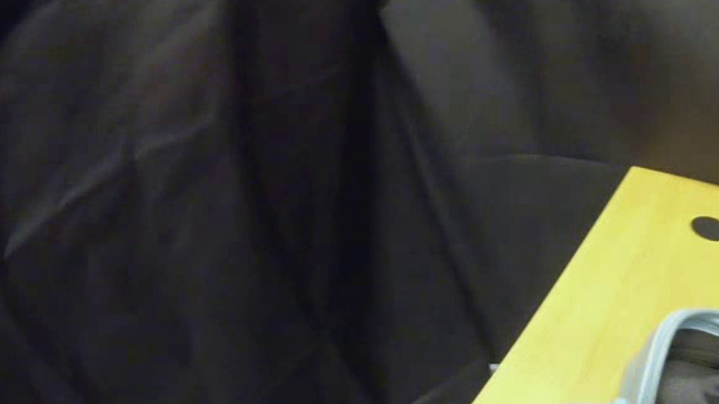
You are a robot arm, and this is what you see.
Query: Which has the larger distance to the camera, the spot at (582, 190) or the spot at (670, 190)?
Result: spot at (582, 190)
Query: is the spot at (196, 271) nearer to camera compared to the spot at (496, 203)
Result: yes
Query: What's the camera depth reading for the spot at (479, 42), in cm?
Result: 54.9
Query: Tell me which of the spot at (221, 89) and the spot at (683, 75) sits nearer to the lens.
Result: spot at (683, 75)
